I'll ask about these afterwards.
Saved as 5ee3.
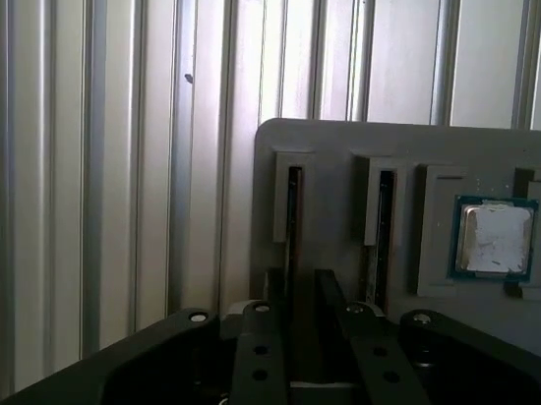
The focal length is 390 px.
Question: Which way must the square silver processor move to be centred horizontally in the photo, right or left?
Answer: left

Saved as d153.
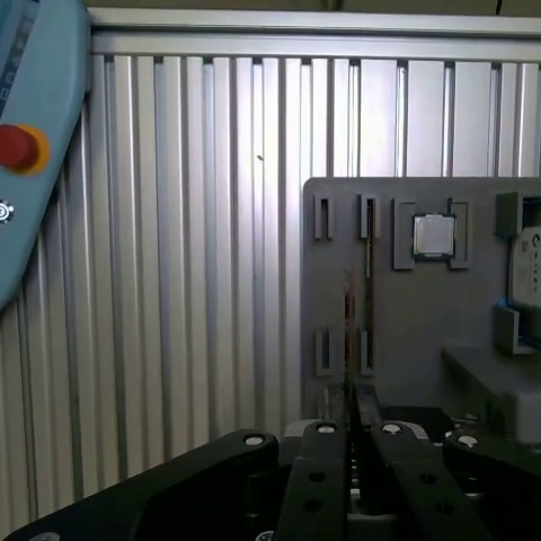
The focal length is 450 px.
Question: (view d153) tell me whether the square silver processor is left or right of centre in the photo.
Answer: right

